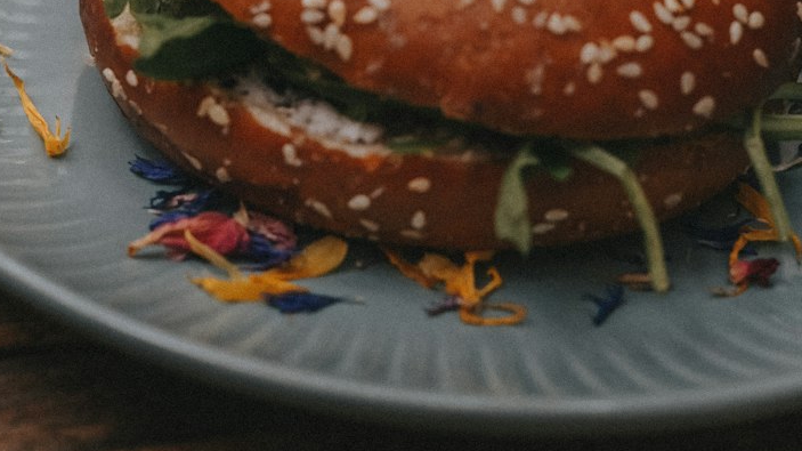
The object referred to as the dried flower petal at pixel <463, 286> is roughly 0.024 metres long.
